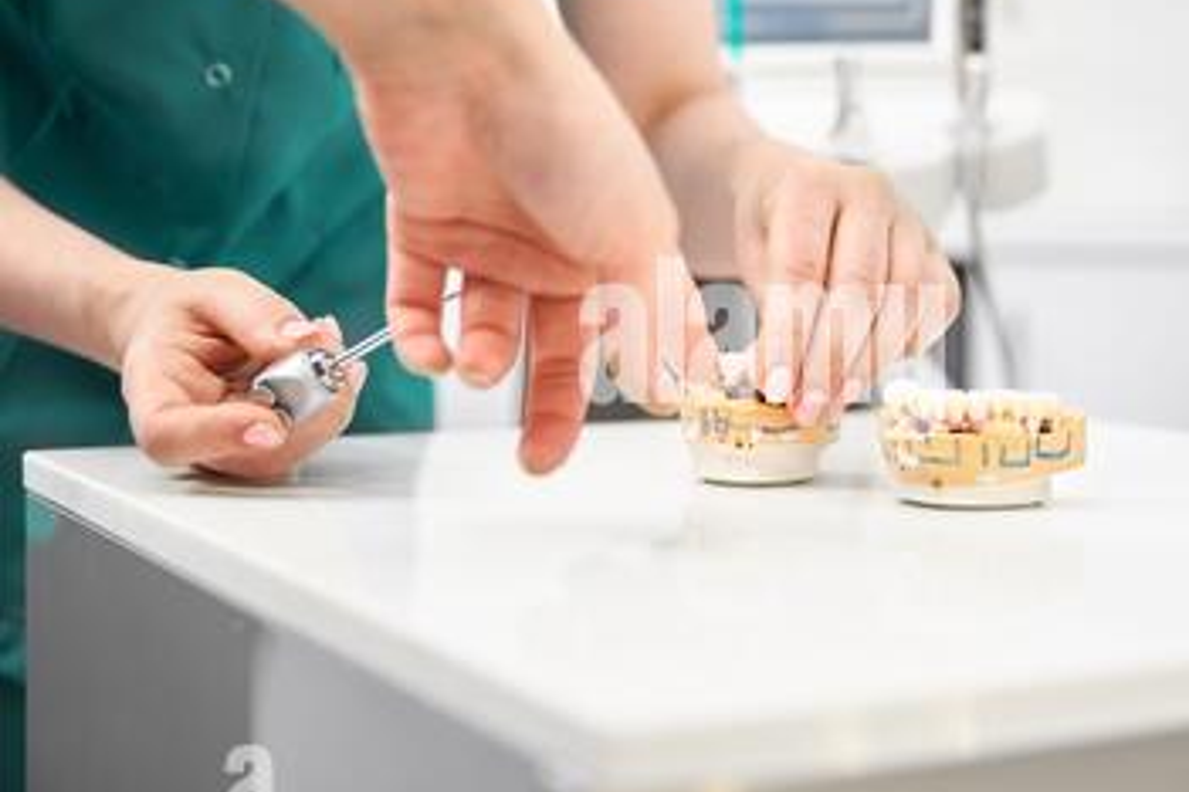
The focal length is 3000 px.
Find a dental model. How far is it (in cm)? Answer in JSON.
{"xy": [977, 445], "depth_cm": 104.2}
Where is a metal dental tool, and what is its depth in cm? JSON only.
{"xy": [316, 374], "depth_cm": 108.9}
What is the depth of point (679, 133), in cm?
138.3
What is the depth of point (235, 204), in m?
1.350
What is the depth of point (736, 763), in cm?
75.4
